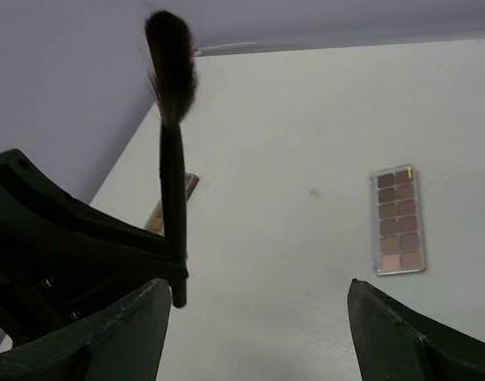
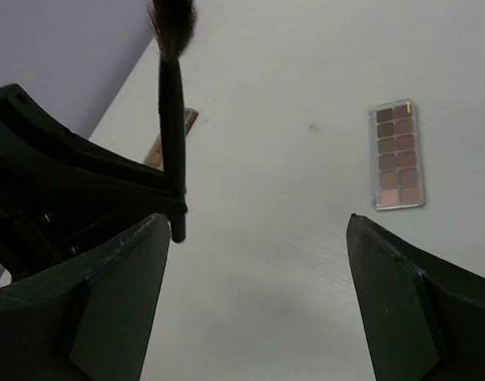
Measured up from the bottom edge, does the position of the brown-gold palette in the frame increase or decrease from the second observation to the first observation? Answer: decrease
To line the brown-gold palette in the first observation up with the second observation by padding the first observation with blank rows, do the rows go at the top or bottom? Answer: bottom
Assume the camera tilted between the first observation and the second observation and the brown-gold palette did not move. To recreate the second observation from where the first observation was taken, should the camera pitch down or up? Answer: down
